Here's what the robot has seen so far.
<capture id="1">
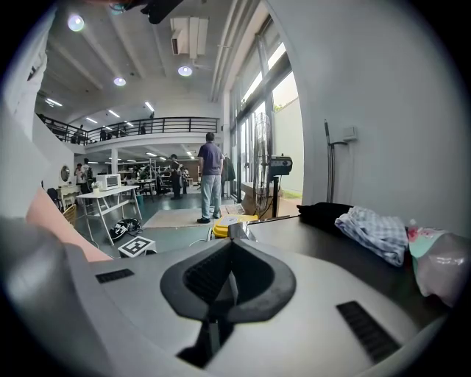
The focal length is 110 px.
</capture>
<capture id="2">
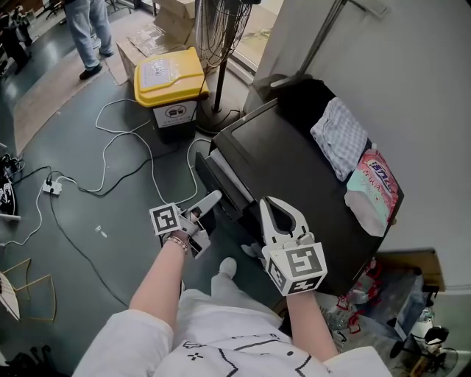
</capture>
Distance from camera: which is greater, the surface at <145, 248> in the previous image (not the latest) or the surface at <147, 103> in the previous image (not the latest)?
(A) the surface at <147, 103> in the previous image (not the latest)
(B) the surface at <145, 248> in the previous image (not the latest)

(A)

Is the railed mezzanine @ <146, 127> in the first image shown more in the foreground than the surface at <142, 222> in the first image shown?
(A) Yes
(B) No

(B)

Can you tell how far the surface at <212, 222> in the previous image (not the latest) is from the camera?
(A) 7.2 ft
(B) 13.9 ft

(A)

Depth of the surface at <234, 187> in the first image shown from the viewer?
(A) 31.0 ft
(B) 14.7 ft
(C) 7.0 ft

(B)

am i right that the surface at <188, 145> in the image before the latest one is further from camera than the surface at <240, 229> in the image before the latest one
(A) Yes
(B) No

(A)

